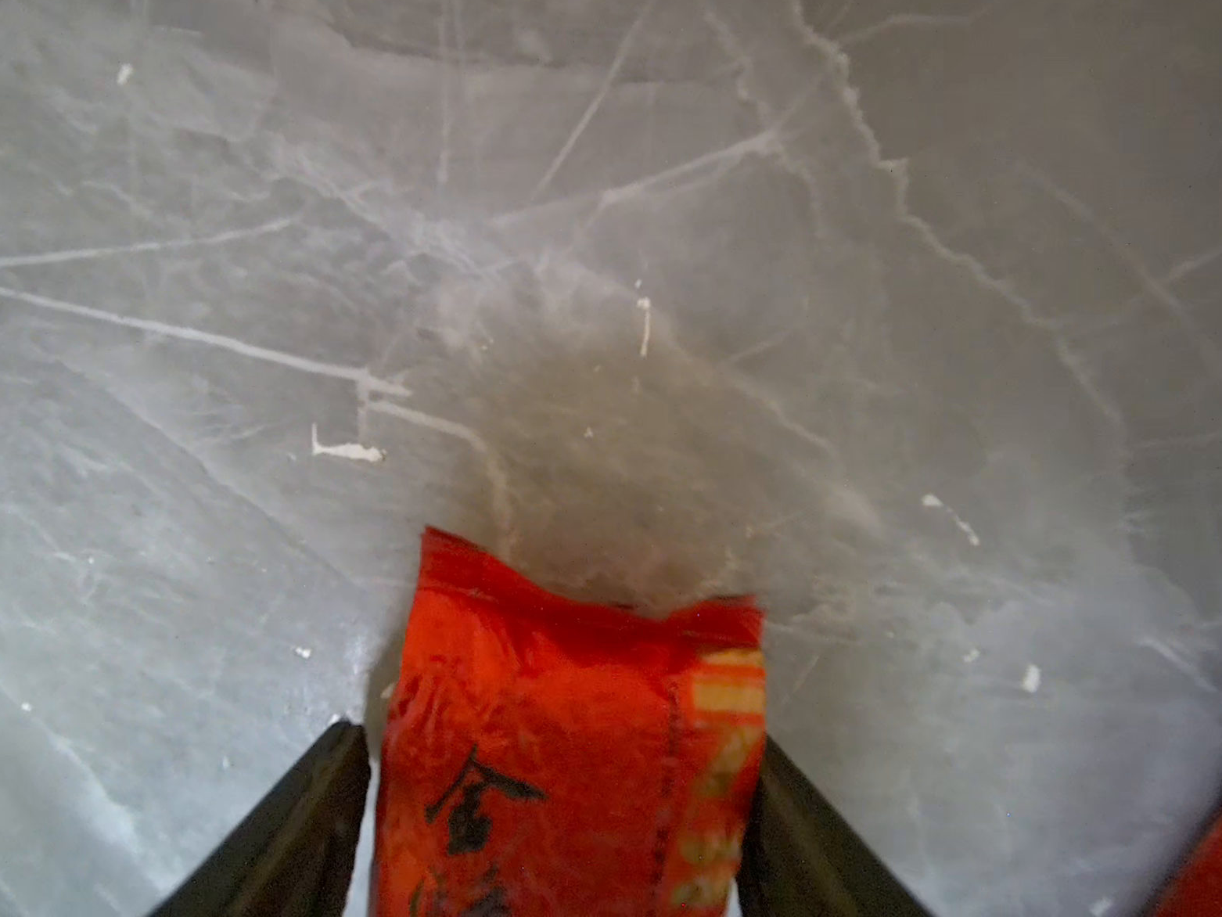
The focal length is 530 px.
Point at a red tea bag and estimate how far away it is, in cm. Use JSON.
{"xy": [567, 759], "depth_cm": 7.5}
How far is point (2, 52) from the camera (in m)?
0.091
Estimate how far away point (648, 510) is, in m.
0.094
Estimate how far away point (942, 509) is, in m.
0.091
